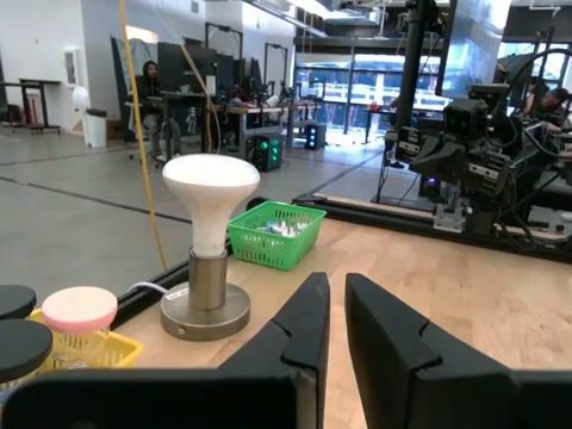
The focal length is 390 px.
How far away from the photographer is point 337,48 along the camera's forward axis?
4.92 meters

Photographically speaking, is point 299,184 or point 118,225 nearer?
point 118,225

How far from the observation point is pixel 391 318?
0.08 m

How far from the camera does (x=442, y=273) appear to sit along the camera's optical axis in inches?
22.47

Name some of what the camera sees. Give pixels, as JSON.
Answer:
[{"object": "slit", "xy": [339, 297]}]

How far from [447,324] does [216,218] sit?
0.29m

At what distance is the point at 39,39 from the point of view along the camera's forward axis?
5032 millimetres

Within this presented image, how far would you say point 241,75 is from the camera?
15.314 ft

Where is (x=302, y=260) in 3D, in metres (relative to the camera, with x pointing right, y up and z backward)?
(0.025, -0.070, -0.592)

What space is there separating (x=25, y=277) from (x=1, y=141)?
4242 mm

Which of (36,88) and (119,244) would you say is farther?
(36,88)

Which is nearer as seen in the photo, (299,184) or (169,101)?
(299,184)

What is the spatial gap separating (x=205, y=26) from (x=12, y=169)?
277.0 centimetres

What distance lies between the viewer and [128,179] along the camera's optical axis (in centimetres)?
399.0

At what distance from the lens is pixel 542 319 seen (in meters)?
0.46

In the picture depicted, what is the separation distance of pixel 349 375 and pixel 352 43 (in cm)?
511.9

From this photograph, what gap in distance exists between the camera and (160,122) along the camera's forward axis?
4.36 m

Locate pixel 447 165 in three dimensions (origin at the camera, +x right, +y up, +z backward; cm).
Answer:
(23.4, 7.2, -55.1)
